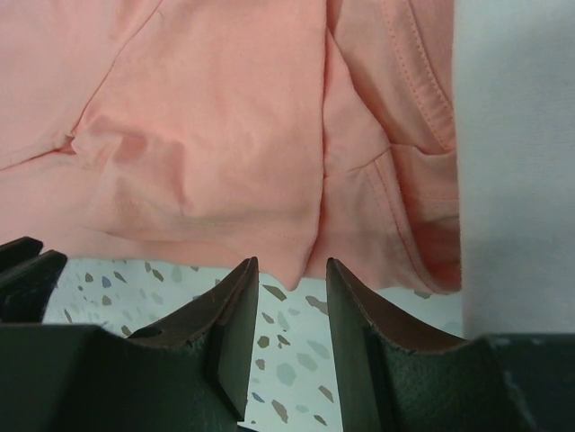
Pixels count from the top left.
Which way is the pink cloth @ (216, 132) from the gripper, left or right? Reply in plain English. With respect to the fingers, the pink cloth @ (216, 132) is located on the left.
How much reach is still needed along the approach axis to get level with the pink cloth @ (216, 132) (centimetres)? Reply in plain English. The forward distance from the fingertips along the gripper's axis to the pink cloth @ (216, 132) is 8.2 centimetres.
